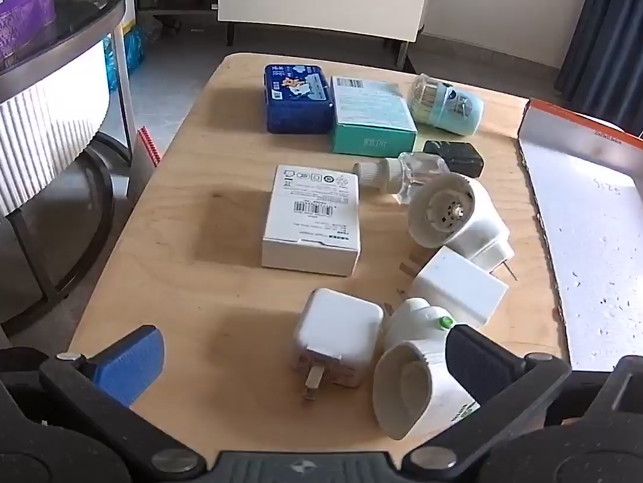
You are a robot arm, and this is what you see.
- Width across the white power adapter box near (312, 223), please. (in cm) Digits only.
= 5.5
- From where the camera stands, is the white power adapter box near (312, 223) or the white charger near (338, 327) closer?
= white charger
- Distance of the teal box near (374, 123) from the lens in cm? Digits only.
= 35.6
